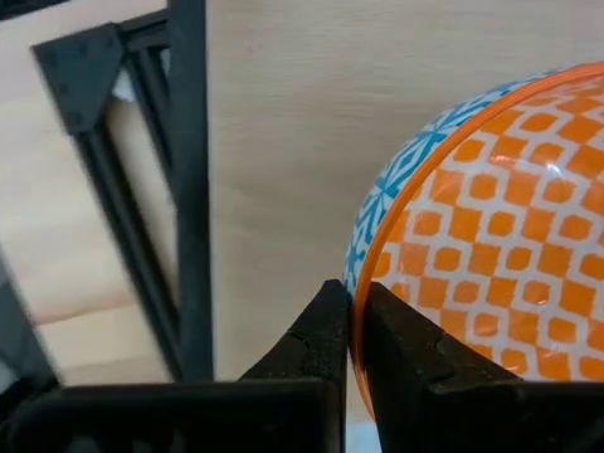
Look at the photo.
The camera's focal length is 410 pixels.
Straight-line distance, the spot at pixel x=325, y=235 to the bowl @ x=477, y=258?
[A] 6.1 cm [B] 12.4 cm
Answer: [A]
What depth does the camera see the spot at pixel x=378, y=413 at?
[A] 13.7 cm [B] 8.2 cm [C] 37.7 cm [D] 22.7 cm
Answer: [B]
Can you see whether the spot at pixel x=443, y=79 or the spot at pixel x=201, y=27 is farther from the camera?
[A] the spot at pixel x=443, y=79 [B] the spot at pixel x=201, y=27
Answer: [A]
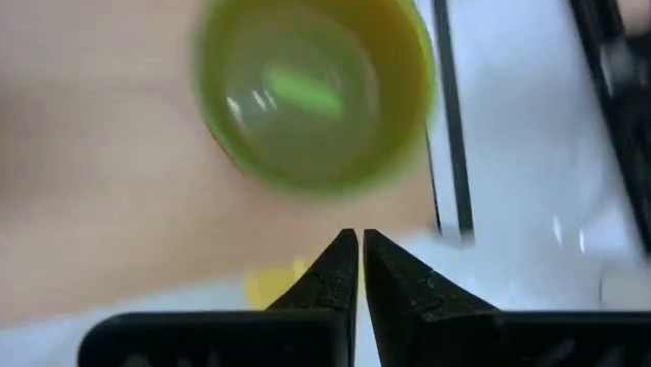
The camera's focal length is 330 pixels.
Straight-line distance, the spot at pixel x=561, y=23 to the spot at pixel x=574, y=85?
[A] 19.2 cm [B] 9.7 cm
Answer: [B]
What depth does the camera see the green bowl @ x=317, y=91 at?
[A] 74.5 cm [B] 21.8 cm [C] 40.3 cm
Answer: [B]
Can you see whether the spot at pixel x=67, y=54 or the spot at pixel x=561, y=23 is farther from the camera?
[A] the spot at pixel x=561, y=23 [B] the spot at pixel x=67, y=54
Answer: [A]
